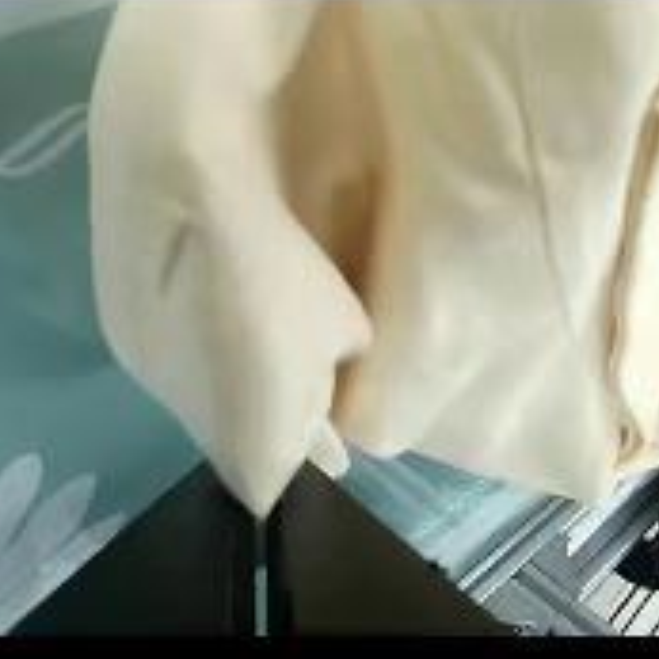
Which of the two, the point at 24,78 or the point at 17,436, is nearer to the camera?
the point at 24,78

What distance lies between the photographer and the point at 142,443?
204 mm

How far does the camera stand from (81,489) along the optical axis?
0.645 ft

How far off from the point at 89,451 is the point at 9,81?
0.086m

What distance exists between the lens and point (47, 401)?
175 mm

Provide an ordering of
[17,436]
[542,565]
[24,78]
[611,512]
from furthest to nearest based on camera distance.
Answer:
1. [611,512]
2. [542,565]
3. [17,436]
4. [24,78]

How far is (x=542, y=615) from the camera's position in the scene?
0.429m

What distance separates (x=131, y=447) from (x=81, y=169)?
73 millimetres

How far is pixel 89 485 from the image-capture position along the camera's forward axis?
0.198 m

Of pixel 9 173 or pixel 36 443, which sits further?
pixel 36 443

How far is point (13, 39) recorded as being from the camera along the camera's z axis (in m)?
0.131

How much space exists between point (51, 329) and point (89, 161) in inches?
1.31

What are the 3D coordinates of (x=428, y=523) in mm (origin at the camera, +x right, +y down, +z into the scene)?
(39, 77, 363)

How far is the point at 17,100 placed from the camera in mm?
136

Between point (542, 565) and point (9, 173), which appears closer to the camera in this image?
point (9, 173)

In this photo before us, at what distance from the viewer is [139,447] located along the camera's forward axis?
20.4cm

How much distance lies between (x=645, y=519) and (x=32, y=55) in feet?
1.932

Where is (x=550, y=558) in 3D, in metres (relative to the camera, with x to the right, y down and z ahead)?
(0.107, 0.111, 0.451)

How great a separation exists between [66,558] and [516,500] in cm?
26.8

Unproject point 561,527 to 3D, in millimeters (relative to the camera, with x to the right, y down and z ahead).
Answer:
(116, 99, 464)

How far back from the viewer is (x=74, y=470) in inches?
7.55

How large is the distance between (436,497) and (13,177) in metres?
0.246

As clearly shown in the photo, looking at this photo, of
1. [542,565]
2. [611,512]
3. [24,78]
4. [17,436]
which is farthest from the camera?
[611,512]
